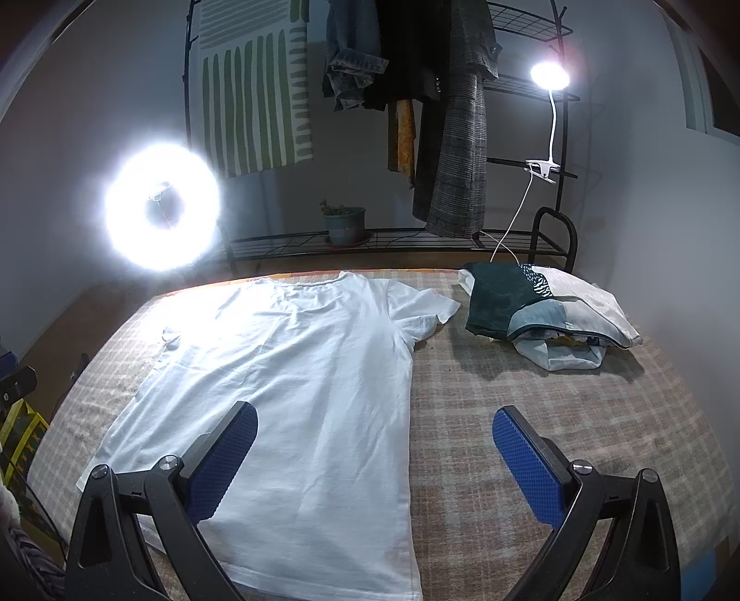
- measured distance the surface at (x=514, y=127) to the T-shirt @ (x=296, y=393): 1575 millimeters.
- distance from camera to the surface at (x=266, y=341): 412 millimeters.
- further back: the T-shirt @ (x=296, y=393) or the surface at (x=526, y=311): The surface at (x=526, y=311).
- the surface at (x=462, y=495) depth from viewpoint: 216 millimeters.
- the surface at (x=525, y=437) z-depth: 86 millimeters.
- distance from camera to the surface at (x=514, y=127): 1095 millimeters.
- farther from lens, the surface at (x=277, y=252) or the surface at (x=338, y=484): The surface at (x=277, y=252).
